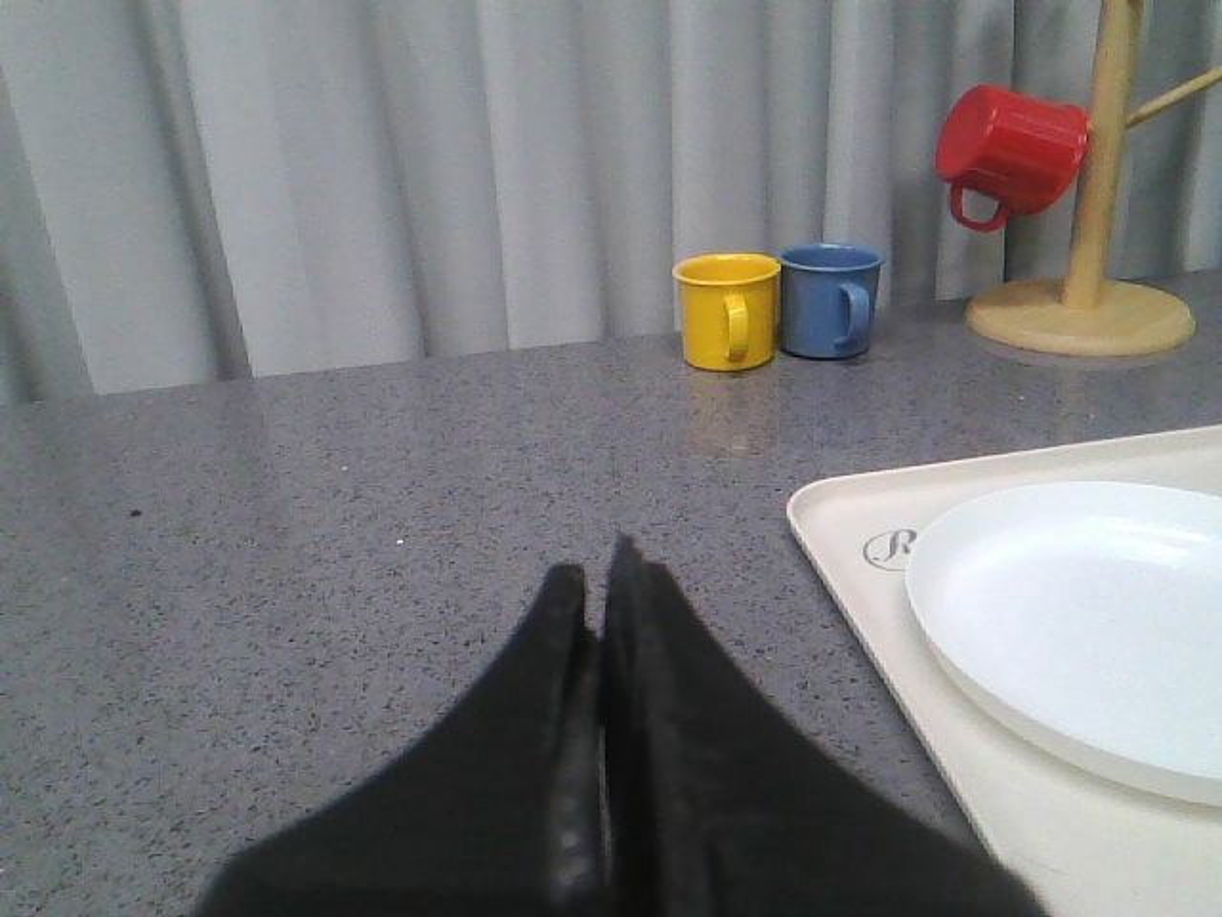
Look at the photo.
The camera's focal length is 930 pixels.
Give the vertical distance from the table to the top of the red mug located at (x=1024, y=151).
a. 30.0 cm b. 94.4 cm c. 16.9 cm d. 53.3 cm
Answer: c
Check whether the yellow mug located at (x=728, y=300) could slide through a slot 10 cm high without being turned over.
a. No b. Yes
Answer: b
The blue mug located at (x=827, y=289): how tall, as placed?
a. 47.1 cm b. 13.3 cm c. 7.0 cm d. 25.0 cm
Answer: c
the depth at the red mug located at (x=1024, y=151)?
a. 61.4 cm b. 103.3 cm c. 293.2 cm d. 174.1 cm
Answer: a
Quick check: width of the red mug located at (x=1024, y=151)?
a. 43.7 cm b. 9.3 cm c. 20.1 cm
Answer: b
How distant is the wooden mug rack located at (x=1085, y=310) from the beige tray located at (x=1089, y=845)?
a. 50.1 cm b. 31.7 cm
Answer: a
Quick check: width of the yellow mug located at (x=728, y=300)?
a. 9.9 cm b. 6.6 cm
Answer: b
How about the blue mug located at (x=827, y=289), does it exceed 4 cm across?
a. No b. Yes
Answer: b
